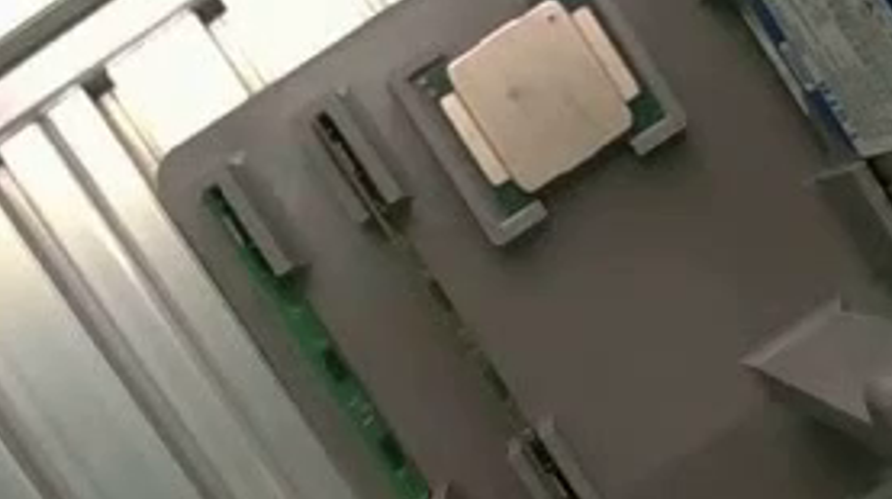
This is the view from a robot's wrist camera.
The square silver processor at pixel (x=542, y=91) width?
4.8 cm.
